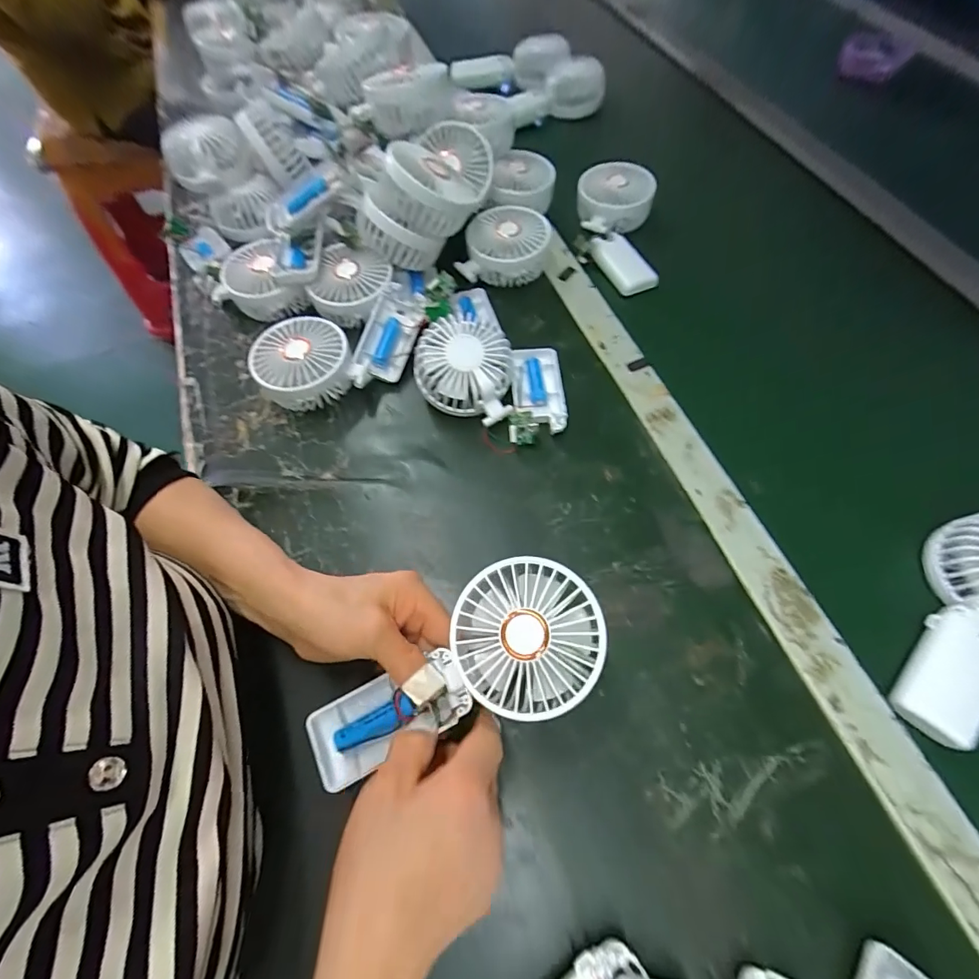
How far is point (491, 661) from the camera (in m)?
0.26
